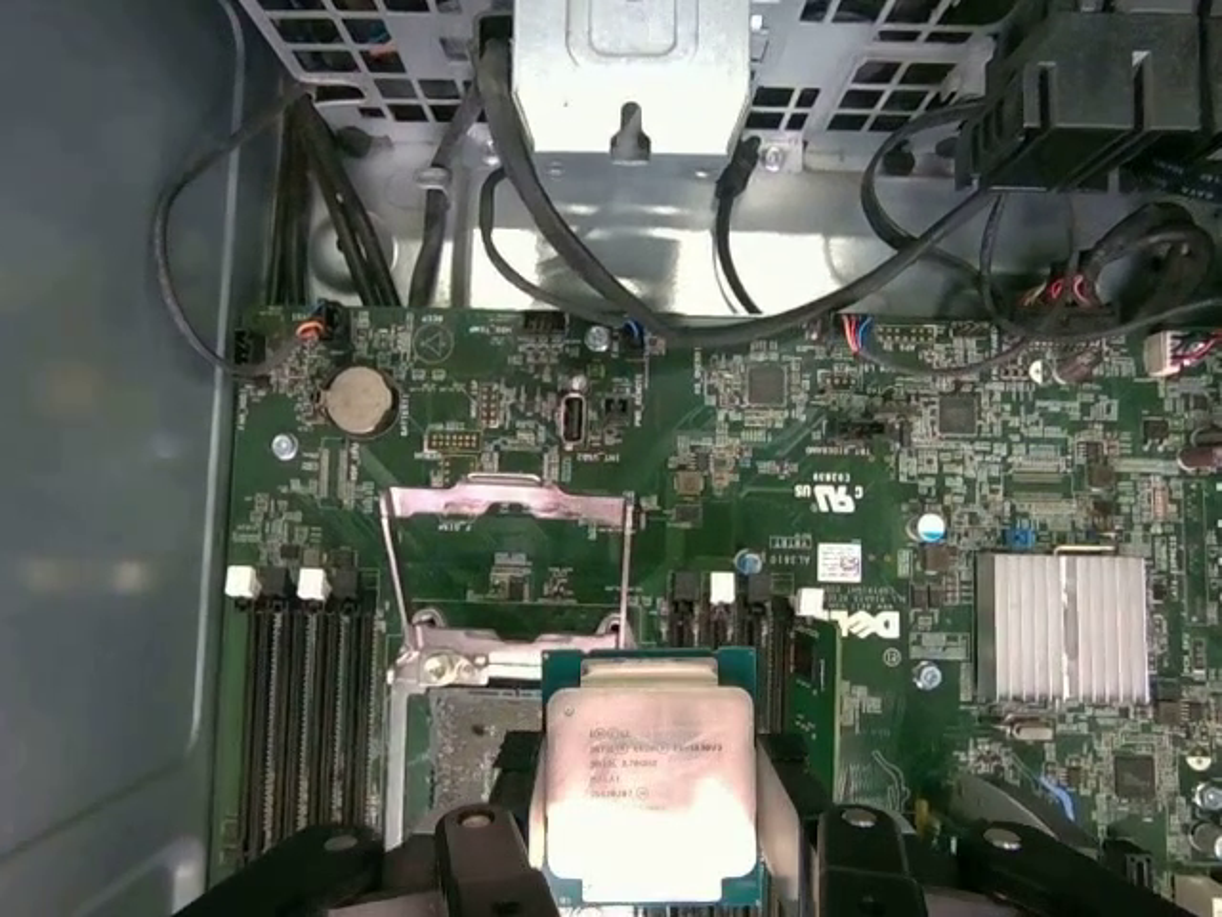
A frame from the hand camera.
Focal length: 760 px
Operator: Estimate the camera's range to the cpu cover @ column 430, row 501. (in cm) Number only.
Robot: 22.8
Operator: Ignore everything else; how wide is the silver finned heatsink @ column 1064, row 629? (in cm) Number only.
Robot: 4.7
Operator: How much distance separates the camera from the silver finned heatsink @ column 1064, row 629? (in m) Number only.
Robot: 0.212
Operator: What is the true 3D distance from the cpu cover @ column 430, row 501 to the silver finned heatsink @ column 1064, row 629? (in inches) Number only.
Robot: 7.3
